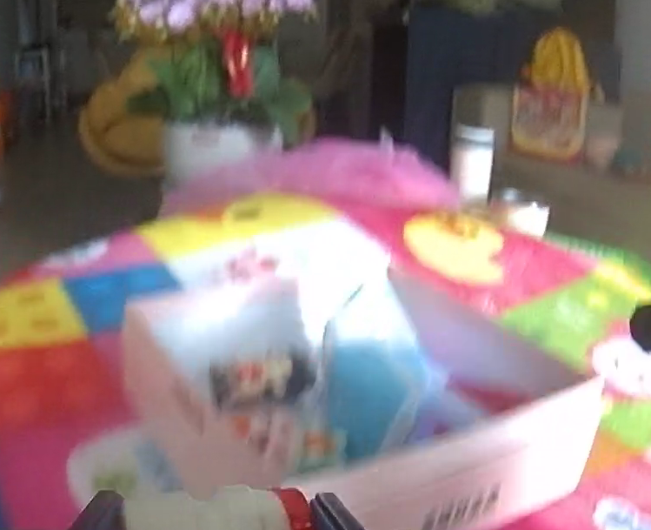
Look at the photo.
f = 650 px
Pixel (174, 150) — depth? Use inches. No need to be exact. around 51 inches
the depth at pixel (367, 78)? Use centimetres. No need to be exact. around 269 centimetres
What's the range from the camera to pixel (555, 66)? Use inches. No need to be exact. around 86 inches
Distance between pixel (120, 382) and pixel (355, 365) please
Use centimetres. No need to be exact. around 16 centimetres
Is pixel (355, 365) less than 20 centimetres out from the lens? no
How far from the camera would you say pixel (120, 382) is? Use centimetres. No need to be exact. around 40 centimetres
